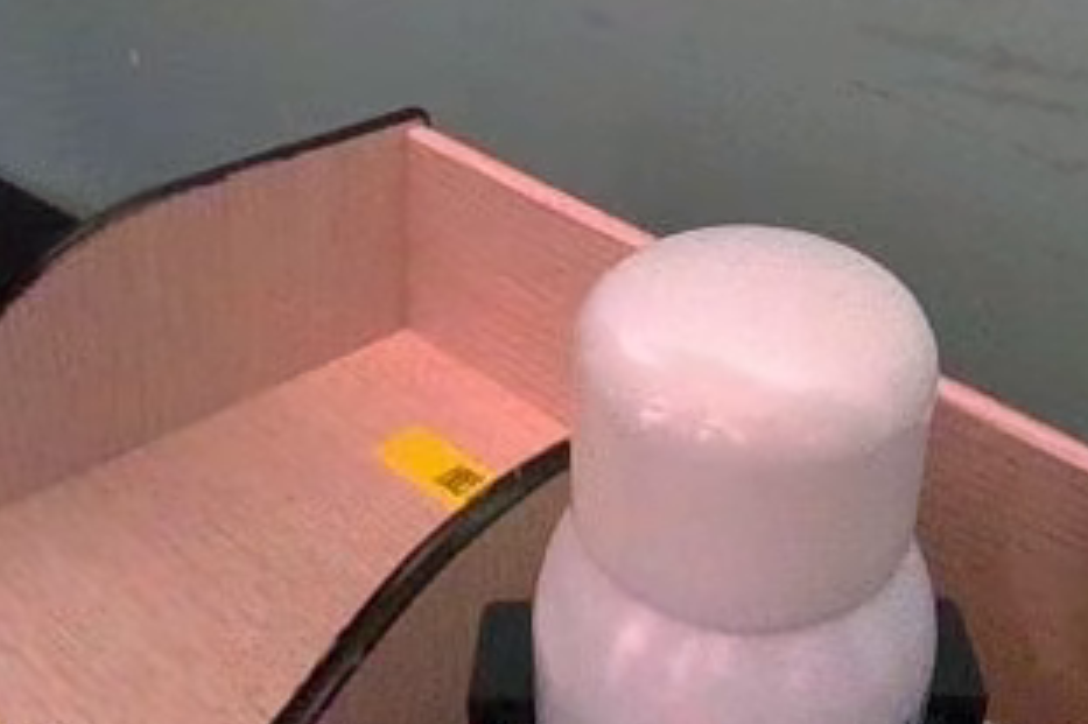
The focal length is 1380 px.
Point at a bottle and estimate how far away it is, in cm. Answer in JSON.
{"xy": [729, 603], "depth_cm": 12.6}
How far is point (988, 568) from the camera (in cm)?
23.7
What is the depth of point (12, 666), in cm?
23.4
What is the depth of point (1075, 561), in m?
0.225
